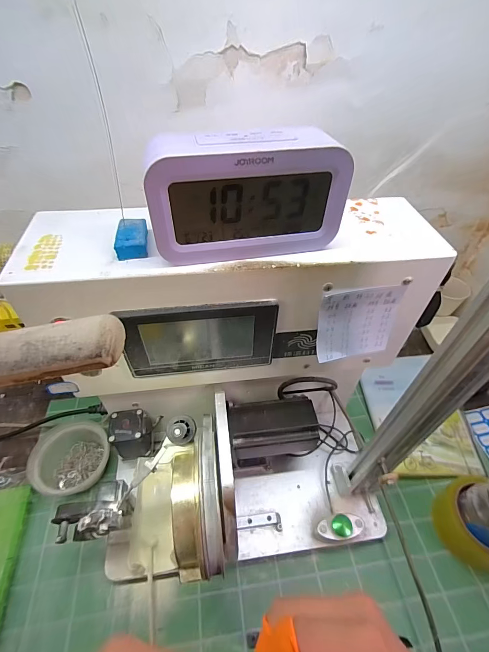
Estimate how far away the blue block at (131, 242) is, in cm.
25.2
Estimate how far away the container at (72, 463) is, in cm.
45.2
